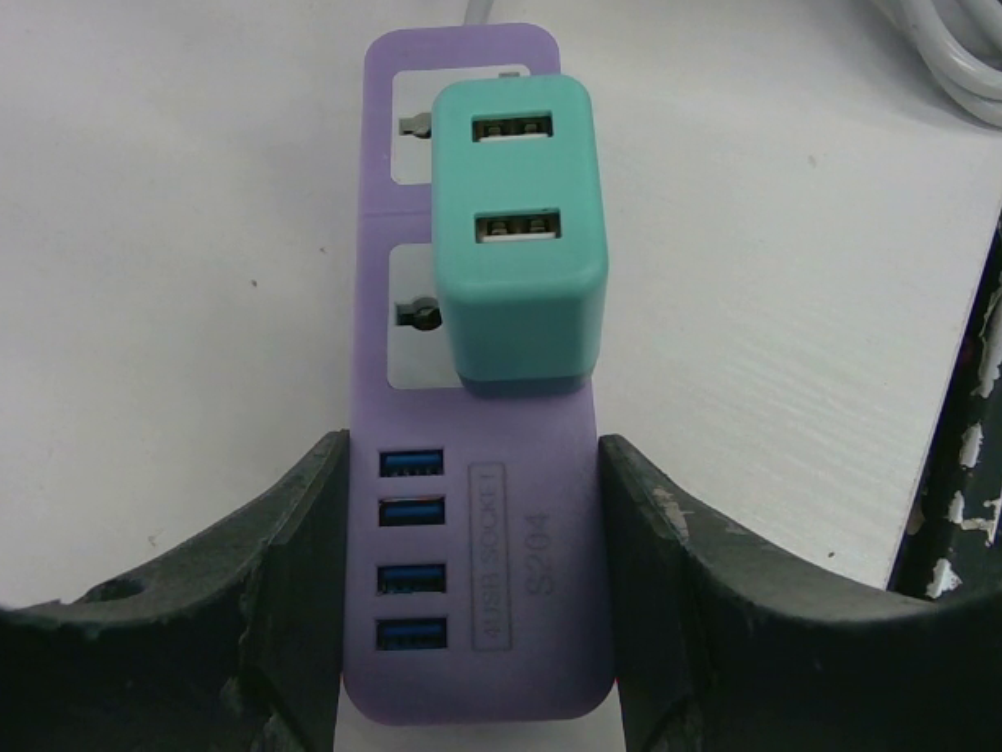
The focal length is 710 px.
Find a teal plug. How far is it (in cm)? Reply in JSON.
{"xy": [518, 192], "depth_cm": 10.3}
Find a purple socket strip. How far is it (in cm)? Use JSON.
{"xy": [518, 662], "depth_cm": 12.1}
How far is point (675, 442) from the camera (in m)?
0.17
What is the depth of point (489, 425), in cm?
13.6
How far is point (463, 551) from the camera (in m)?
0.13
